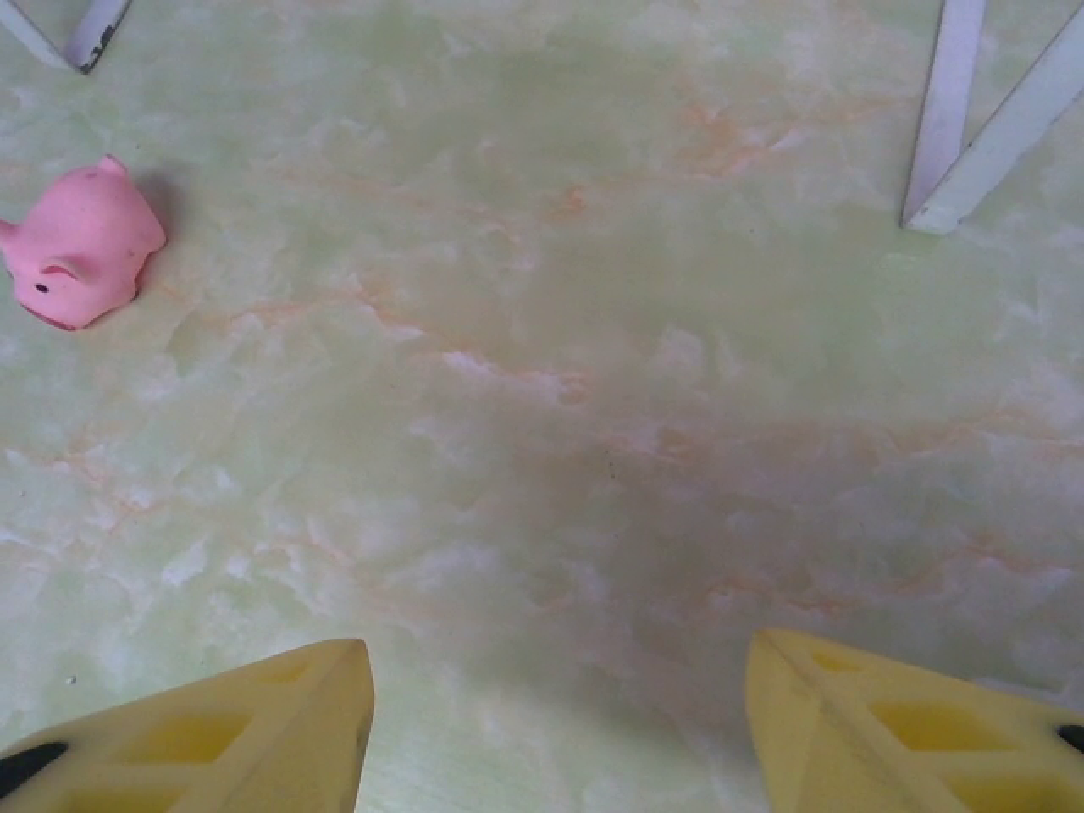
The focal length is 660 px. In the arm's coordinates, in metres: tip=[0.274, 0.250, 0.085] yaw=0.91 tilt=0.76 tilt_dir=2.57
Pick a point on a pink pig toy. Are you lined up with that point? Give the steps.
Pink pig toy: at (80, 246)
Going straight down, the gripper lands at: (584, 649)
Error right in the picture: about -0.133 m
Error up in the picture: about 0.107 m
Picture right, in the arm's axes = (cos(yaw), sin(yaw)) = (cos(0.91), sin(0.91)) = (0.614, 0.790)
Picture up, in the arm's axes = (-sin(yaw), cos(yaw)) = (-0.790, 0.614)
Move = error right * picture right + error up * picture up = -0.133 * (0.614, 0.790) + 0.107 * (-0.790, 0.614) = (-0.166, -0.039) m
Target = tip + move = (0.274, 0.250) + (-0.166, -0.039) = (0.108, 0.211) m
Distance to move = sqrt((-0.166)^2 + (-0.039)^2) = 0.171 m
Lined up (within 0.02 m)? 0.171 >= 0.02, so no
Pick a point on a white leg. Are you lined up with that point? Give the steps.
White leg: at (951, 182)
Going straight down, the gripper lands at: (584, 649)
Error right in the picture: about 0.096 m
Error up in the picture: about 0.108 m
Picture right, in the arm's axes = (cos(yaw), sin(yaw)) = (cos(0.91), sin(0.91)) = (0.614, 0.790)
Picture up, in the arm's axes = (-sin(yaw), cos(yaw)) = (-0.790, 0.614)
Move = error right * picture right + error up * picture up = 0.096 * (0.614, 0.790) + 0.108 * (-0.790, 0.614) = (-0.026, 0.142) m
Target = tip + move = (0.274, 0.250) + (-0.026, 0.142) = (0.248, 0.392) m
Distance to move = sqrt((-0.026)^2 + 0.142^2) = 0.144 m
Lined up (within 0.02 m)? 0.144 >= 0.02, so no
